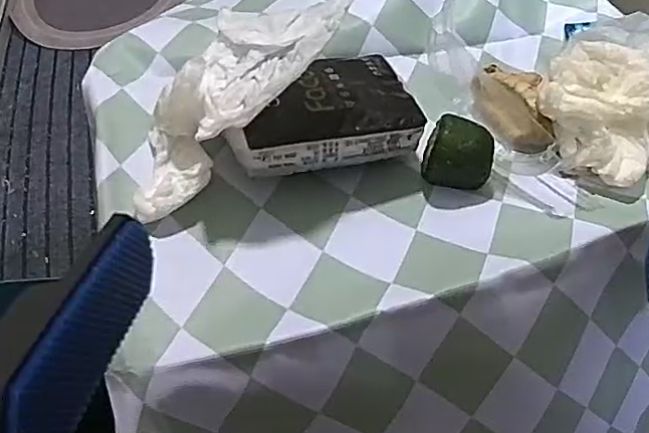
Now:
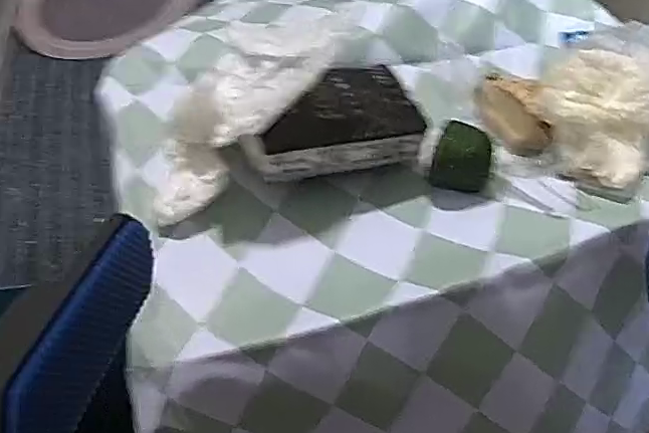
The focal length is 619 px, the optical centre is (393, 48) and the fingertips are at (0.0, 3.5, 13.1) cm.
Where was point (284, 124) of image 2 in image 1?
[270, 117]
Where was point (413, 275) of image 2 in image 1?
[406, 278]
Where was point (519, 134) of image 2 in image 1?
[520, 129]
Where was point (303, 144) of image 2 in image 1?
[292, 138]
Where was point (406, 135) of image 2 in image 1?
[400, 129]
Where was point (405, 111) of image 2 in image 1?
[400, 103]
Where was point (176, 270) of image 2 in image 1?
[157, 270]
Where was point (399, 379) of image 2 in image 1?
[391, 386]
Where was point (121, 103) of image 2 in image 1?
[105, 94]
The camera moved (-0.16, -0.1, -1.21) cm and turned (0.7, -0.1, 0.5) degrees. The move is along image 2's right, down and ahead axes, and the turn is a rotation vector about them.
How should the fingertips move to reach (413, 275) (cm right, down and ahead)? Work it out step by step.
In image 1: (406, 278)
Lens distortion: too large to triangulate
Estimated depth ≈ 21.4 cm
Right of the camera ≈ 0.7 cm
Down from the camera ≈ 8.3 cm
Offset = (right, down, depth) − fingertips = (0.7, 8.3, 21.4) − (0.0, 3.5, 13.1) = (0.7, 4.8, 8.3) cm
Between the fingers? no
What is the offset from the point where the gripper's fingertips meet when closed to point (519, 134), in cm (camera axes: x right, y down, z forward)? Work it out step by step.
In image 1: (520, 129)
Lens distortion: small
Without the rotation = (520, 129) rotated by (-0.7, 0.1, -0.5) degrees = (522, 136)
Disparity in x = 522 − 519 = 3 px, too small to triangulate
Estimated depth ≈ 27.7 cm
Right of the camera ≈ 5.8 cm
Down from the camera ≈ 3.9 cm
Offset = (right, down, depth) − fingertips = (5.8, 3.9, 27.7) − (0.0, 3.5, 13.1) = (5.8, 0.4, 14.6) cm
Between the fingers? no
